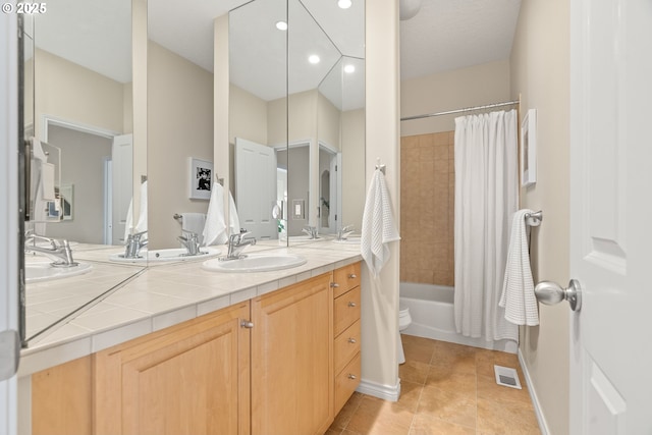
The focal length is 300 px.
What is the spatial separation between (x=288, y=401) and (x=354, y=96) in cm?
220

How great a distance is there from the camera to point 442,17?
95.3 inches

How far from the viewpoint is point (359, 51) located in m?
2.35

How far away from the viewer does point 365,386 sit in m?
1.86

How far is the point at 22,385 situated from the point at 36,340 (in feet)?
0.22

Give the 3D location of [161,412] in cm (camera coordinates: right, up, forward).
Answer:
(-39, -46, 71)

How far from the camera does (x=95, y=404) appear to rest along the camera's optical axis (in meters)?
0.59

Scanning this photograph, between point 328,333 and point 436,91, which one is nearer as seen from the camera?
point 328,333

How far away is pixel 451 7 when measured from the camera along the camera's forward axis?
2.31m

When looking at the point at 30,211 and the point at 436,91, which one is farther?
the point at 436,91

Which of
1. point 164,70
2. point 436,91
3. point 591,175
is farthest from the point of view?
point 436,91

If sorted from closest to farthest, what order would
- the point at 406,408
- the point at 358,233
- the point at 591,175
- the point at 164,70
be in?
1. the point at 591,175
2. the point at 164,70
3. the point at 406,408
4. the point at 358,233

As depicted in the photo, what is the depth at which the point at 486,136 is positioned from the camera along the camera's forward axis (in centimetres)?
258

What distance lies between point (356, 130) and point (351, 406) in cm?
193

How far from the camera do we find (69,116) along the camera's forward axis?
0.73 meters

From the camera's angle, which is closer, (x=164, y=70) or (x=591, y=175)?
(x=591, y=175)

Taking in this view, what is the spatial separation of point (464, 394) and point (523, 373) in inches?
23.1

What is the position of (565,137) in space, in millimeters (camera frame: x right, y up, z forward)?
(967, 325, 1198)

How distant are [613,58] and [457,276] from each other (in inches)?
96.6

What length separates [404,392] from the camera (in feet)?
6.17

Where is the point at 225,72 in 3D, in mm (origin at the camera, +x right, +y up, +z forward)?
(-554, 799, 1641)

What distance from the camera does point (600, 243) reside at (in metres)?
0.53

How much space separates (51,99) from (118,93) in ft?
1.26
